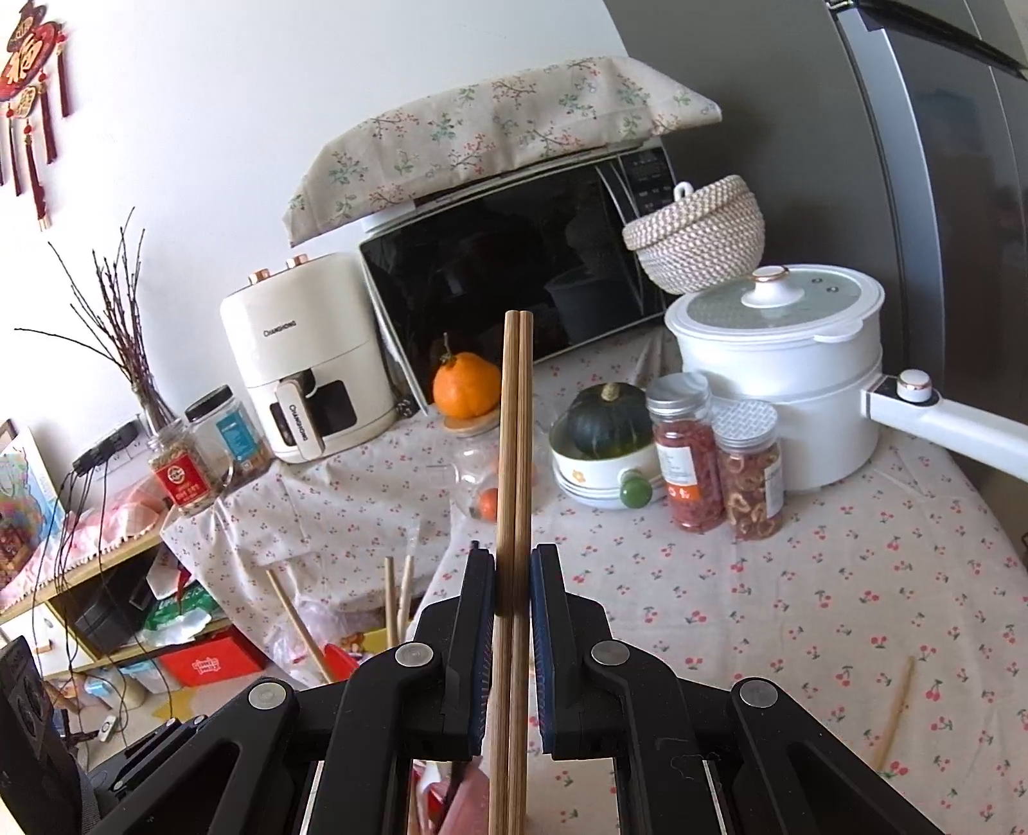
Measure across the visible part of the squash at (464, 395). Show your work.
Real span ≈ 7.6 cm
Edge pixels: (459, 419), (475, 354)
Apparent span = sqrt((475 - 459)^2 + (419 - 354)^2) = 67 px
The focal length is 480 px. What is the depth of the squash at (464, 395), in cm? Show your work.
Distance = focal length * real span / apparent span = 480 * 7.6 / 67 = 54.4 cm
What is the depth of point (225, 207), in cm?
74.2
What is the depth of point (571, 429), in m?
0.534
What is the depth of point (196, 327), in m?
0.807
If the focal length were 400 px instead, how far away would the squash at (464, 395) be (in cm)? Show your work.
Distance = focal length * real span / apparent span = 400 * 7.6 / 67 = 45.4 cm
